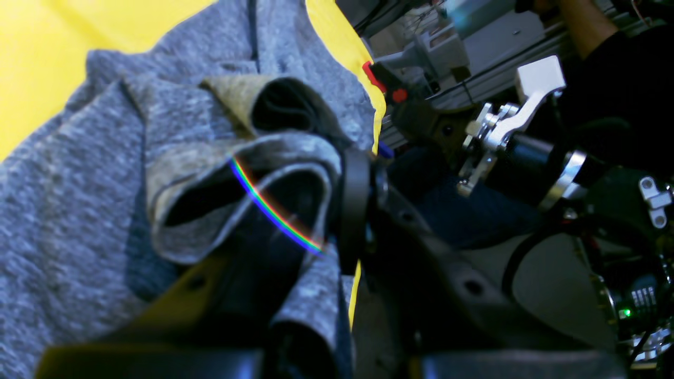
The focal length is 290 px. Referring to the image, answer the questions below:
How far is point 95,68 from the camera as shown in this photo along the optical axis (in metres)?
0.14

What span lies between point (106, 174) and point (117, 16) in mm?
98

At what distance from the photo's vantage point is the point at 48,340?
0.10 meters

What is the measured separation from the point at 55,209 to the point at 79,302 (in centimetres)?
3.6

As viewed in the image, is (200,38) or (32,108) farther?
(200,38)

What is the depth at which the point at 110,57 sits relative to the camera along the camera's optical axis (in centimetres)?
14.2

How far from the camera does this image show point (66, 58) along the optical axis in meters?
0.13

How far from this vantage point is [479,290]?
0.06m

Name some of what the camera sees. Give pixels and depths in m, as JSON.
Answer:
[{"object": "shirt", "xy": [69, 210], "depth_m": 0.109}]

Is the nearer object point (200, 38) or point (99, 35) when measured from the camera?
point (99, 35)

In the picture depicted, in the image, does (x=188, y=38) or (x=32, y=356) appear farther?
(x=188, y=38)

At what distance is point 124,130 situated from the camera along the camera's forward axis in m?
0.13

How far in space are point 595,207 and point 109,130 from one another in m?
0.31

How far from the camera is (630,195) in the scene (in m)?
0.21

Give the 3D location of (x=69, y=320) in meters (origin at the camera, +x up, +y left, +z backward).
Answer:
(-0.046, 0.098, -0.101)

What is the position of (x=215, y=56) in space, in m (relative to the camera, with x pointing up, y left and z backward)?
(0.099, 0.092, -0.207)

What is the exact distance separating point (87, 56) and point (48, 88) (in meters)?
0.03

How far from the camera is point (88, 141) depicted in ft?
0.39
